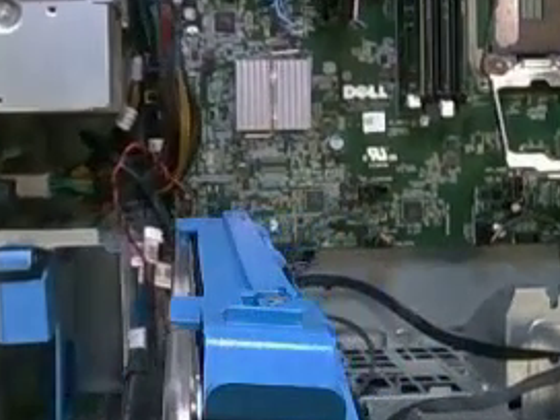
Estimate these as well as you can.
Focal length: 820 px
Looking at this photo, would you say point <95, 295> is nearer to the camera than point <184, 344>?
No.

Can you tell how far point <237, 106> is from the camera in centimeters?
Roughly 48.6 centimeters.

So how far is point <484, 29> from point <95, 295> in centimeters?
Roughly 28.4 centimeters.

How far does the camera sit from point <523, 118> in centimeters?
Roughly 51.9 centimeters.

Please report the distance between the lens and point <484, 29>. Report lengths in centimeters.
Roughly 50.8 centimeters.

Estimate depth: point <252, 60>. Report lengths in centimeters.
Roughly 49.1 centimeters.

What's the distance from my viewpoint to point <499, 367> in centimeters?
Roughly 44.8 centimeters.

Please determine how far apart point <523, 118> and point <499, 367> are. Report lengths in centimeters.
Roughly 15.9 centimeters.

